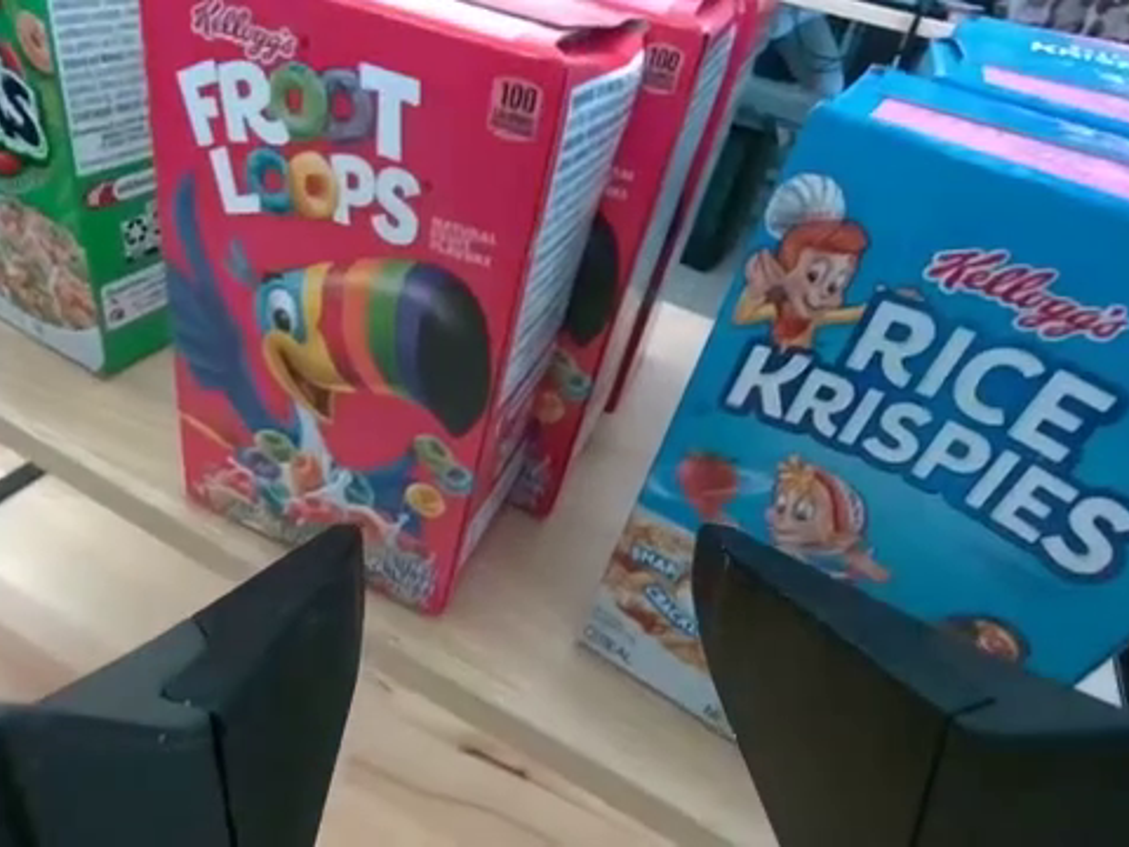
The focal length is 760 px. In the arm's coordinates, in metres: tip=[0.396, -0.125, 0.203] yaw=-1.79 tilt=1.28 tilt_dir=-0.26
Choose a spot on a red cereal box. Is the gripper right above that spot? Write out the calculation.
Red cereal box: pixel (389, 130)
Where the gripper would land: below the image
Offset right in the image ≈ -0.027 m
Offset up in the image ≈ 0.043 m
Image right, in the arm's axes = (cos(yaw), sin(yaw)) = (cos(-1.79), sin(-1.79)) = (-0.217, -0.976)
Image up, in the arm's axes = (-sin(yaw), cos(yaw)) = (0.976, -0.217)
Move = offset right × image right + offset up × image up = -0.027 × (-0.217, -0.976) + 0.043 × (0.976, -0.217) = (0.048, 0.017) m
New position = tip + move = (0.396, -0.125) + (0.048, 0.017) = (0.444, -0.108) m
Distance to move = √(0.048² + 0.017²) = 0.051 m
Lined up (within 0.02 m)? 0.051 ≥ 0.02, so no
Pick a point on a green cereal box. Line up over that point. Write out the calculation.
Green cereal box: pixel (12, 71)
Where the gripper would land: below the image
Offset right in the image ≈ -0.118 m
Offset up in the image ≈ 0.112 m
Image right, in the arm's axes = (cos(yaw), sin(yaw)) = (cos(-1.79), sin(-1.79)) = (-0.217, -0.976)
Image up, in the arm's axes = (-sin(yaw), cos(yaw)) = (0.976, -0.217)
Move = offset right × image right + offset up × image up = -0.118 × (-0.217, -0.976) + 0.112 × (0.976, -0.217) = (0.135, 0.091) m
New position = tip + move = (0.396, -0.125) + (0.135, 0.091) = (0.531, -0.034) m
Distance to move = √(0.135² + 0.091²) = 0.163 m
Lined up to begin with (within 0.02 m)? 0.163 ≥ 0.02, so no
